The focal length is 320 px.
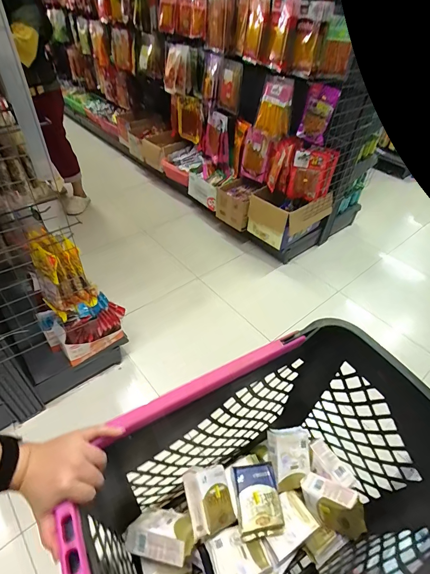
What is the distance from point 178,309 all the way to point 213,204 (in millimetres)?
849

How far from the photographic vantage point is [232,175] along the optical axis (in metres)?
2.171

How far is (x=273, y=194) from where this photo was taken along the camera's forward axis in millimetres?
1903

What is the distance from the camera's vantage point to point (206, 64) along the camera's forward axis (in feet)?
6.446

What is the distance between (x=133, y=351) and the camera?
1.481m

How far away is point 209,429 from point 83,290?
2.290 ft

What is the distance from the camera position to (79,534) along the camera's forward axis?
1.181 ft

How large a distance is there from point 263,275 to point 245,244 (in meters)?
0.358

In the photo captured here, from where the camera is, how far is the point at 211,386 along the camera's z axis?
1.664ft

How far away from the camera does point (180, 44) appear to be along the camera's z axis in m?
2.186

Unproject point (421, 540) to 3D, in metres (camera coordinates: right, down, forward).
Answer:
(0.319, 0.392, 0.495)

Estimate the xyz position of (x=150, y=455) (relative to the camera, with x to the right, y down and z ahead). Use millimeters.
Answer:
(-111, 293, 557)

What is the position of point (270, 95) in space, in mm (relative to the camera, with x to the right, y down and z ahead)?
(287, -994, 1666)

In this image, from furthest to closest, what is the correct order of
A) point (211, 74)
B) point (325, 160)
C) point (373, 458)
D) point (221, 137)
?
1. point (221, 137)
2. point (211, 74)
3. point (325, 160)
4. point (373, 458)

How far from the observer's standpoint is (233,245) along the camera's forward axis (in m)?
2.326

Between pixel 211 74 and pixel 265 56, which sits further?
pixel 211 74

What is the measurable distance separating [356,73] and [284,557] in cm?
170.6

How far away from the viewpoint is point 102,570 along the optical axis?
413mm

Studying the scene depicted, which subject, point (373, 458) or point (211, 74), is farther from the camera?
point (211, 74)

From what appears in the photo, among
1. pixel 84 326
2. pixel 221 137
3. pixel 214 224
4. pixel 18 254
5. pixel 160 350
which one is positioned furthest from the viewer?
pixel 214 224

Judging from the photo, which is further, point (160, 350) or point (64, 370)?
point (160, 350)

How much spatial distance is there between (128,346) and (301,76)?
59.31 inches

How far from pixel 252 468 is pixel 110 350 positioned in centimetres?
87.4
